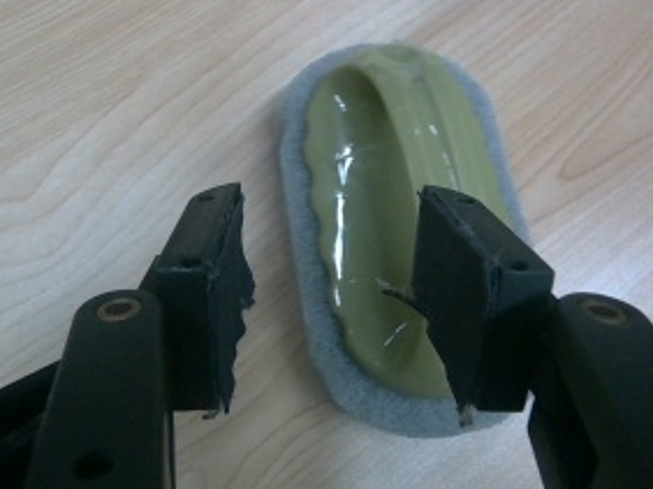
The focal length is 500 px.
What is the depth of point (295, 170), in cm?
17.6
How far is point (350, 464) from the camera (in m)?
0.168
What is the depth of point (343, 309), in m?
0.156
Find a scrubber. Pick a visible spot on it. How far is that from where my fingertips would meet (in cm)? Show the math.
Where the fingertips would meet: at (327, 244), depth ≈ 11.4 cm
Scrubber: at (376, 151), depth ≈ 16.2 cm
Forward = object depth − fingertip depth = 16.2 − 11.4 = 4.8 cm
Right of the fingertips ≈ 2.0 cm
Down from the fingertips ≈ -2.7 cm
Total distance = √(forward² + right² + down²) = √(4.8² + 2.0² + (-2.7)²) = 5.9 cm
